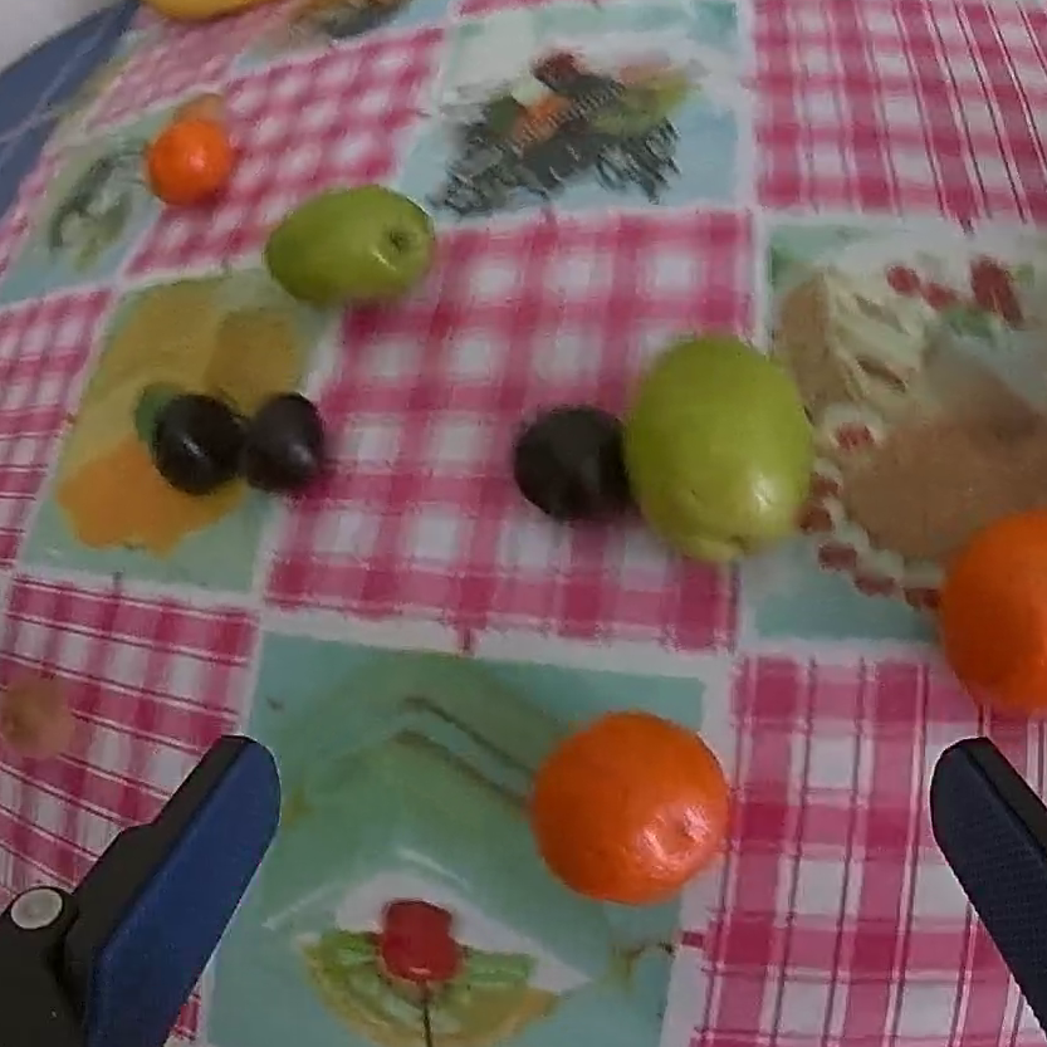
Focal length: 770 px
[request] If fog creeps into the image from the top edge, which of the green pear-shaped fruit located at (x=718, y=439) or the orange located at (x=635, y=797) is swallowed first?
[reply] the green pear-shaped fruit
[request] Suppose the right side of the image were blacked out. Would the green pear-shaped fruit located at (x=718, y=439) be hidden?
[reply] yes
